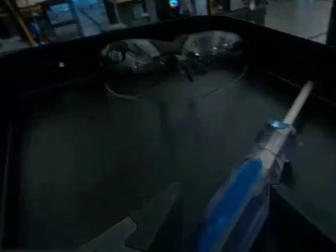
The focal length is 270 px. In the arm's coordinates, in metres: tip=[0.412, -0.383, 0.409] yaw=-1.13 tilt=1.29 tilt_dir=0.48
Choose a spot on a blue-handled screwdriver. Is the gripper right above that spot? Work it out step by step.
Blue-handled screwdriver: pixel (234, 208)
Spot straight below the gripper: (225, 204)
Offset right in the picture ≈ 0.004 m
Offset up in the picture ≈ -0.002 m
Picture right, in the arm's axes = (cos(yaw), sin(yaw)) = (cos(-1.13), sin(-1.13)) = (0.427, -0.904)
Picture up, in the arm's axes = (-sin(yaw), cos(yaw)) = (0.904, 0.427)
Move = offset right × picture right + offset up × picture up = 0.004 × (0.427, -0.904) + (-0.002) × (0.904, 0.427) = (0.000, -0.004) m
Target = tip + move = (0.412, -0.383) + (0.000, -0.004) = (0.412, -0.387) m
Distance to move = √(0.000² + (-0.004)²) = 0.004 m
Lined up (within 0.02 m)? 0.004 < 0.02, so yes
